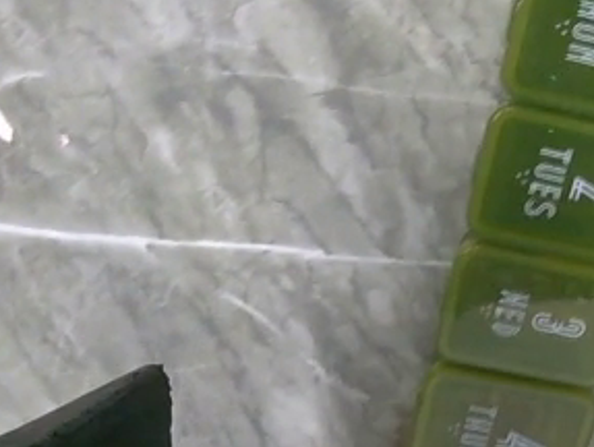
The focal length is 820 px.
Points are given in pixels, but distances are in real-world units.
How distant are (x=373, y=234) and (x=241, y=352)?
0.153ft

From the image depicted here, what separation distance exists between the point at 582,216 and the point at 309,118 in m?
0.065

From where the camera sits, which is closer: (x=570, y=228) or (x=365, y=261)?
(x=570, y=228)

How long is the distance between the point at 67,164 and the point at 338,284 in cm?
6.9

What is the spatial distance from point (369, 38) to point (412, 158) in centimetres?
2.8

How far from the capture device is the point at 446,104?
0.182 m

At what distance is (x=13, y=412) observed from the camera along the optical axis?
0.743 ft

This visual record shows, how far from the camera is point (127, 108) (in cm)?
19.5

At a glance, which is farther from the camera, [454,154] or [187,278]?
[187,278]

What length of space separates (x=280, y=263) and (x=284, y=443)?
51mm

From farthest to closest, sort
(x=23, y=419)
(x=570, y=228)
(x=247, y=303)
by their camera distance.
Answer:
(x=23, y=419) → (x=247, y=303) → (x=570, y=228)

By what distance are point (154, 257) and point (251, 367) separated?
0.037 metres

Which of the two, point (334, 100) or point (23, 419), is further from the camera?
point (23, 419)

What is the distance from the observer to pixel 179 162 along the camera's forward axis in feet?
0.645

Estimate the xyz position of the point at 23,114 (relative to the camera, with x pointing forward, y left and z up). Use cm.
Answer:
(20.0, 6.1, 2.4)

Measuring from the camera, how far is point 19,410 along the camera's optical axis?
0.741 feet

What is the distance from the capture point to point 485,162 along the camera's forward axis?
0.524 ft

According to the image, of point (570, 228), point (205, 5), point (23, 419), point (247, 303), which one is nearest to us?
point (570, 228)

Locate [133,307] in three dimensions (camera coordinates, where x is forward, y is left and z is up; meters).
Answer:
(0.210, 0.040, -0.021)

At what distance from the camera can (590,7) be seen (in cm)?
14.7

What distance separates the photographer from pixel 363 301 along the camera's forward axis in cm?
20.0

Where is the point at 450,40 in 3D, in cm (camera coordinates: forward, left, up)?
(17.8, -3.3, 4.0)

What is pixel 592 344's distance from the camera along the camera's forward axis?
168mm
